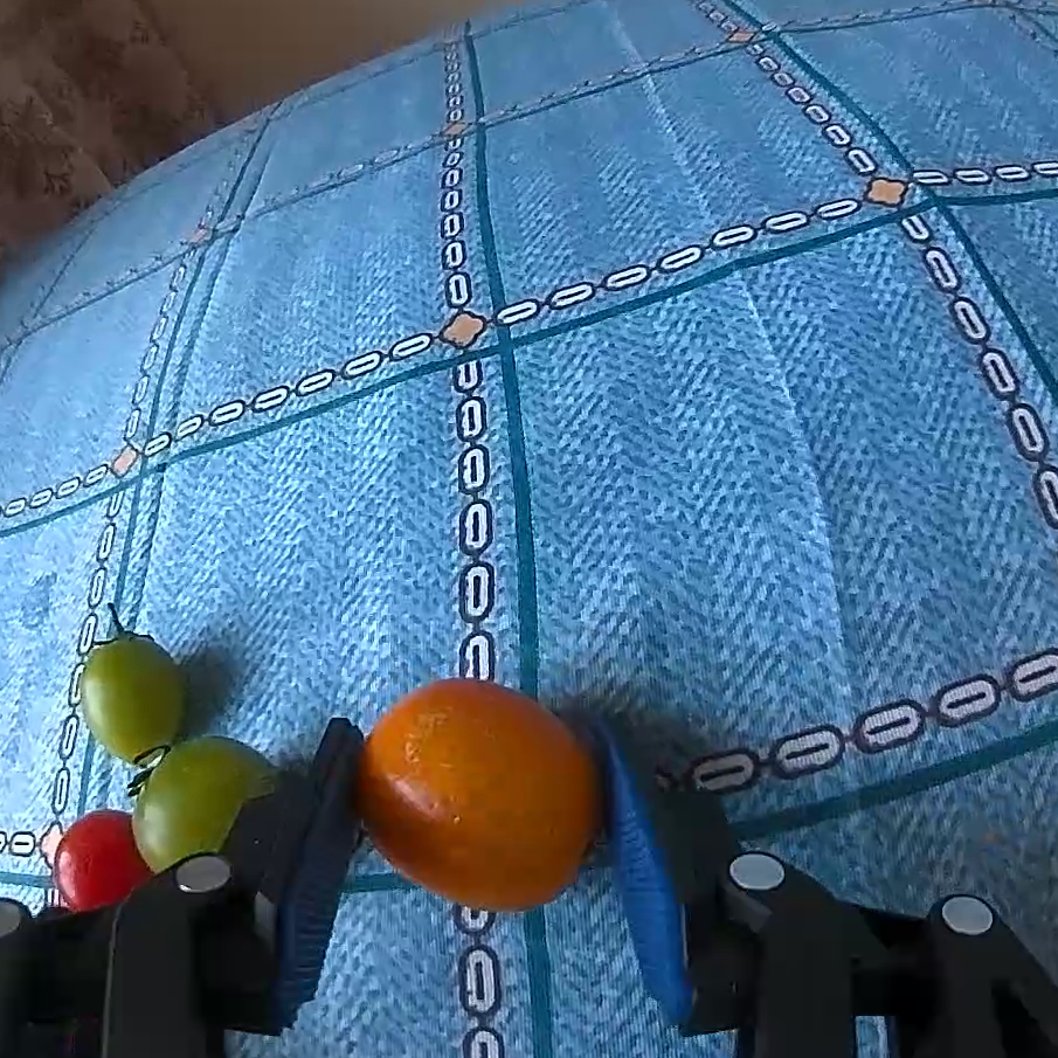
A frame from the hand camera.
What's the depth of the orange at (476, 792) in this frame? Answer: 102 mm.
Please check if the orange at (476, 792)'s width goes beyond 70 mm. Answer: No.
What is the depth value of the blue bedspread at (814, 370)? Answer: 145 mm.
